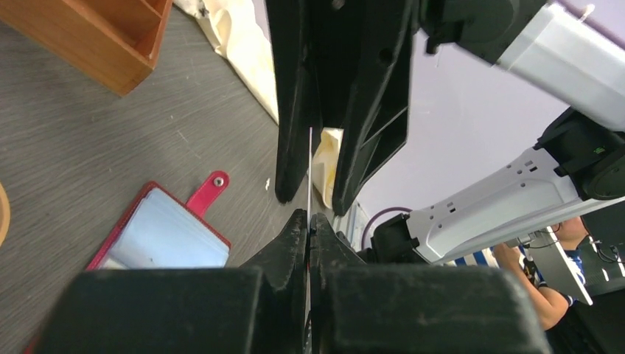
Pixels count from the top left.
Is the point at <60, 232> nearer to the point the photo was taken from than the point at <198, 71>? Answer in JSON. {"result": true}
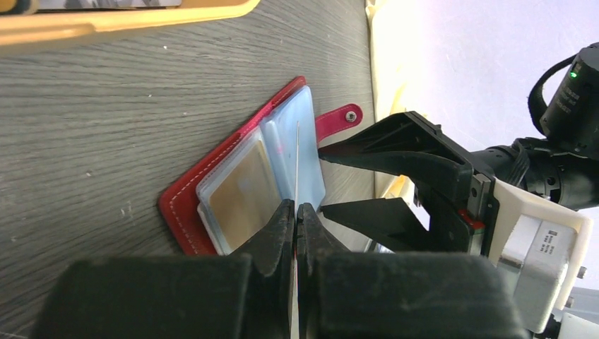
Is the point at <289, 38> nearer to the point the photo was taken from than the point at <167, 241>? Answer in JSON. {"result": false}
